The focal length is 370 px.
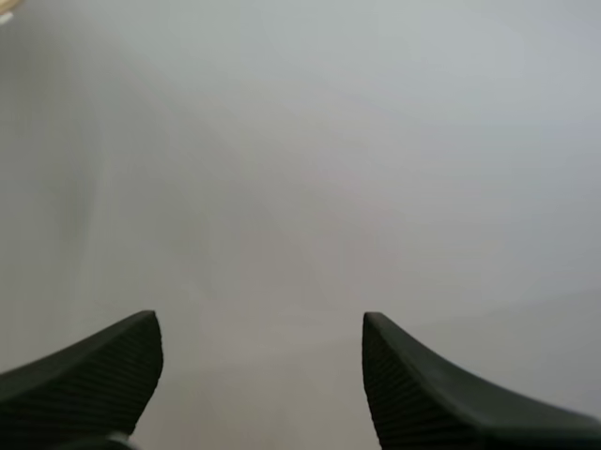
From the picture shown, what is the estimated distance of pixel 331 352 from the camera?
35.9cm

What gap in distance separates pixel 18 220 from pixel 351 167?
338 millimetres

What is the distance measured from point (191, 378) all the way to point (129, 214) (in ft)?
0.629

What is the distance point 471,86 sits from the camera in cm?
26.4

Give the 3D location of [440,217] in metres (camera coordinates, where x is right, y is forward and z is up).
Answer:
(0.113, 0.298, 0.009)

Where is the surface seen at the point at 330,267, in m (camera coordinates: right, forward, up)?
(0.024, 0.329, -0.035)

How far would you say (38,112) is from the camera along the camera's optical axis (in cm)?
32.3

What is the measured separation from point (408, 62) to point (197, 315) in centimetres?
29.9

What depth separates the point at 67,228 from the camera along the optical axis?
359 millimetres

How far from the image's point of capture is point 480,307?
319mm

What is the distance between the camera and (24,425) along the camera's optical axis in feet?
0.211

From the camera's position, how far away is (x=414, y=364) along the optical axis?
0.078 m

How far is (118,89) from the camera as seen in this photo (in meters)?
0.307

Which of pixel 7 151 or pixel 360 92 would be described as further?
pixel 7 151

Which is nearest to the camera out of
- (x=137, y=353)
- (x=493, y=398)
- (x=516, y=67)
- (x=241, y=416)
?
(x=493, y=398)

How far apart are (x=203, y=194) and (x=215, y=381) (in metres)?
0.209

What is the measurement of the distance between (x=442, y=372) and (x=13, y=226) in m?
0.439

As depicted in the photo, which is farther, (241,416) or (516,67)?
(241,416)

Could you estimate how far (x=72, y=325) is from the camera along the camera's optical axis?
399mm

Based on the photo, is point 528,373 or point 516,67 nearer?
point 516,67

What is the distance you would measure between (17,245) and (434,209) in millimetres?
413

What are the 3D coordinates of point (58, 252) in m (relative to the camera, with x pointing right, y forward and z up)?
(-0.251, 0.370, -0.025)

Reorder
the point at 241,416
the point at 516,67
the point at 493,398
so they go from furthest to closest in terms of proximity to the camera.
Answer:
the point at 241,416 → the point at 516,67 → the point at 493,398
